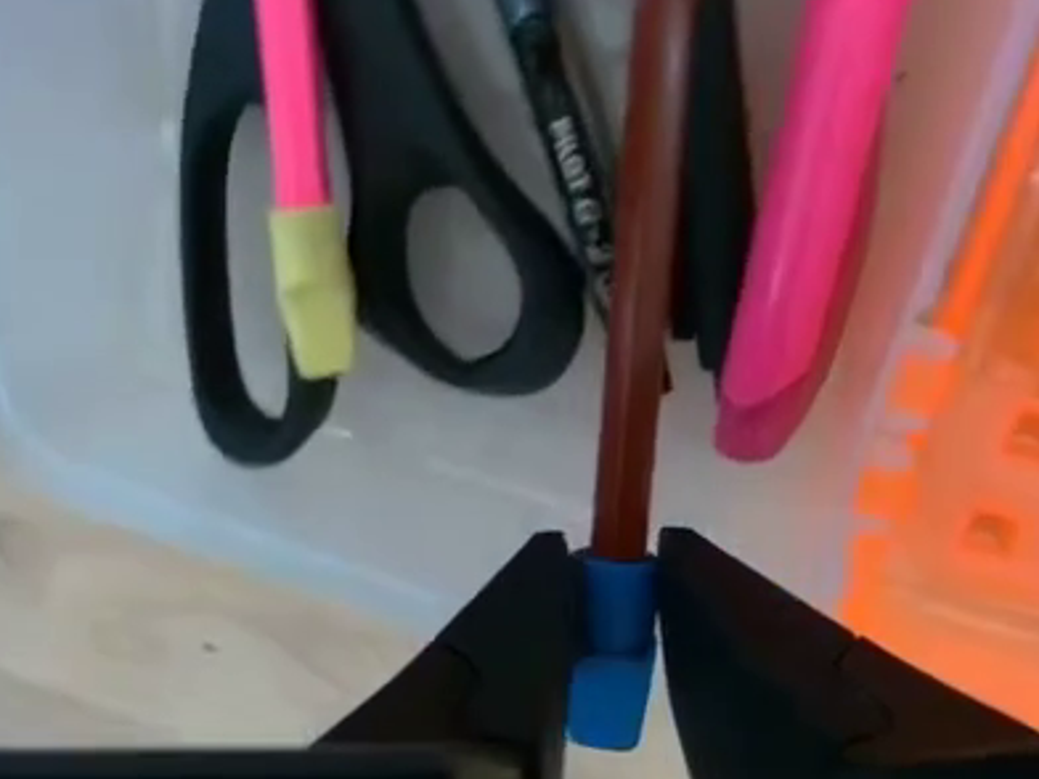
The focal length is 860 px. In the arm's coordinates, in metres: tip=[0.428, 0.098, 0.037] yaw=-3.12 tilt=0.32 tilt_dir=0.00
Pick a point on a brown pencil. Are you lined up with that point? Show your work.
Brown pencil: pixel (640, 237)
Spot straight below the gripper: (605, 557)
Gap right in the picture ≈ 0.003 m
Gap up in the picture ≈ 0.041 m
Picture right, in the arm's axes = (cos(yaw), sin(yaw)) = (cos(-3.12), sin(-3.12)) = (-1.000, -0.022)
Picture up, in the arm's axes = (-sin(yaw), cos(yaw)) = (0.022, -1.000)
Move = gap right × picture right + gap up × picture up = 0.003 × (-1.000, -0.022) + 0.041 × (0.022, -1.000) = (-0.002, -0.041) m
New position = tip + move = (0.428, 0.098) + (-0.002, -0.041) = (0.426, 0.057) m
Distance to move = √((-0.002)² + (-0.041)²) = 0.041 m
Lined up (within 0.02 m)? 0.041 ≥ 0.02, so no
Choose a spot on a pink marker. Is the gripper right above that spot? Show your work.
Pink marker: pixel (812, 186)
Spot straight below the gripper: (605, 557)
Gap right in the picture ≈ 0.020 m
Gap up in the picture ≈ 0.045 m
Picture right, in the arm's axes = (cos(yaw), sin(yaw)) = (cos(-3.12), sin(-3.12)) = (-1.000, -0.022)
Picture up, in the arm's axes = (-sin(yaw), cos(yaw)) = (0.022, -1.000)
Move = gap right × picture right + gap up × picture up = 0.020 × (-1.000, -0.022) + 0.045 × (0.022, -1.000) = (-0.019, -0.045) m
New position = tip + move = (0.428, 0.098) + (-0.019, -0.045) = (0.409, 0.053) m
Distance to move = √((-0.019)² + (-0.045)²) = 0.049 m
Lined up (within 0.02 m)? 0.049 ≥ 0.02, so no
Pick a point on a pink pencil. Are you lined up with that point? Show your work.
Pink pencil: pixel (290, 80)
Spot straight below the gripper: (605, 557)
Gap right in the picture ≈ -0.052 m
Gap up in the picture ≈ 0.058 m
Picture right, in the arm's axes = (cos(yaw), sin(yaw)) = (cos(-3.12), sin(-3.12)) = (-1.000, -0.022)
Picture up, in the arm's axes = (-sin(yaw), cos(yaw)) = (0.022, -1.000)
Move = gap right × picture right + gap up × picture up = -0.052 × (-1.000, -0.022) + 0.058 × (0.022, -1.000) = (0.053, -0.057) m
New position = tip + move = (0.428, 0.098) + (0.053, -0.057) = (0.481, 0.041) m
Distance to move = √(0.053² + (-0.057)²) = 0.078 m
Lined up (within 0.02 m)? 0.078 ≥ 0.02, so no
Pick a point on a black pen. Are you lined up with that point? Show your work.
Black pen: pixel (560, 136)
Spot straight below the gripper: (605, 557)
Gap right in the picture ≈ -0.014 m
Gap up in the picture ≈ 0.050 m
Picture right, in the arm's axes = (cos(yaw), sin(yaw)) = (cos(-3.12), sin(-3.12)) = (-1.000, -0.022)
Picture up, in the arm's axes = (-sin(yaw), cos(yaw)) = (0.022, -1.000)
Move = gap right × picture right + gap up × picture up = -0.014 × (-1.000, -0.022) + 0.050 × (0.022, -1.000) = (0.015, -0.050) m
New position = tip + move = (0.428, 0.098) + (0.015, -0.050) = (0.443, 0.048) m
Distance to move = √(0.015² + (-0.050)²) = 0.052 m
Lined up (within 0.02 m)? 0.052 ≥ 0.02, so no
